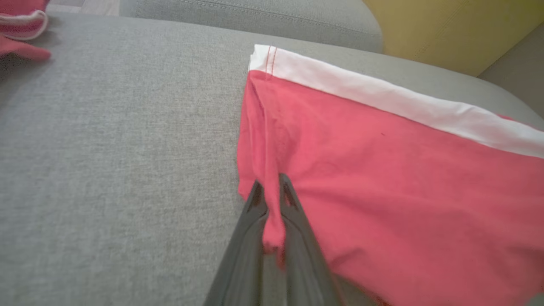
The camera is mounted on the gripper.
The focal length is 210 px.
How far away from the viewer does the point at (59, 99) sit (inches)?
4.7 in
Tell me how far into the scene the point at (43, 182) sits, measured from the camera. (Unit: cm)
9.4 cm
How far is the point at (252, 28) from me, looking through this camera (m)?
0.367 m
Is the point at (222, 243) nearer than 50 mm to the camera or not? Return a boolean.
False
